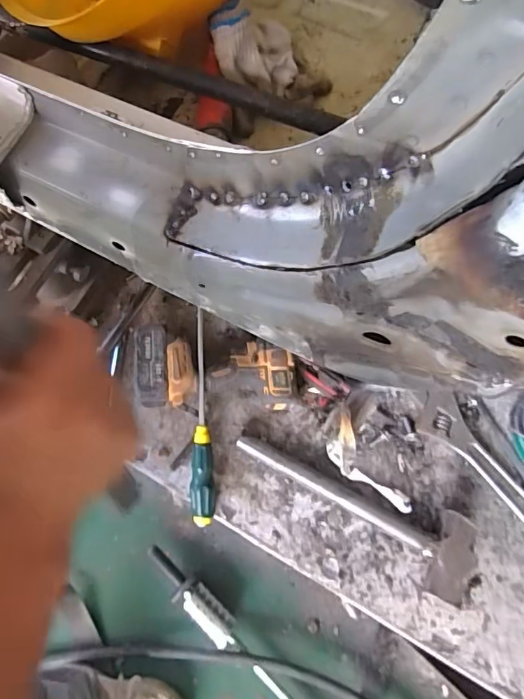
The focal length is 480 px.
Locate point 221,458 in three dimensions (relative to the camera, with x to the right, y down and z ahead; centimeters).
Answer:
(-7.8, 14.0, 78.8)

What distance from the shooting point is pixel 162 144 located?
35.9 centimetres

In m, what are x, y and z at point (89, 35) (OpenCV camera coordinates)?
(-0.178, -0.332, 0.408)

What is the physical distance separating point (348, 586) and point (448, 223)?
0.64 m

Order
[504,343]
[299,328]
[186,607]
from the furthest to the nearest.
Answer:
[186,607]
[299,328]
[504,343]

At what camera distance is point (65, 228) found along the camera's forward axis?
0.46m

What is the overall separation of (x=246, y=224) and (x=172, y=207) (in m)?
0.07

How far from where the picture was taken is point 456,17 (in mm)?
207

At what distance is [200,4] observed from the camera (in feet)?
1.55

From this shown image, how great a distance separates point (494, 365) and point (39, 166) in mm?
381

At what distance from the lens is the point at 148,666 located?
3.822ft

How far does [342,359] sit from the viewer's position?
17.88 inches

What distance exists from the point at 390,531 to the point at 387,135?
0.62 metres

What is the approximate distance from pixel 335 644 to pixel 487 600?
57.0 cm

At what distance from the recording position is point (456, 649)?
0.79 metres

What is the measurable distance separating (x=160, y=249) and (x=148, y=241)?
15 millimetres

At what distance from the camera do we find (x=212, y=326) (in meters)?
0.84

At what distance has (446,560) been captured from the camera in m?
0.77

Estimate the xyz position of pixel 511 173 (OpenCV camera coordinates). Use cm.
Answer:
(9.6, -7.6, 20.6)

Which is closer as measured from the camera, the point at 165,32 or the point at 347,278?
the point at 347,278

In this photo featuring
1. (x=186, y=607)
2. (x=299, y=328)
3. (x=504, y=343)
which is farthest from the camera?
(x=186, y=607)

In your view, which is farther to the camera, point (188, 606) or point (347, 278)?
point (188, 606)

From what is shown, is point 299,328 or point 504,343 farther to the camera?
point 299,328
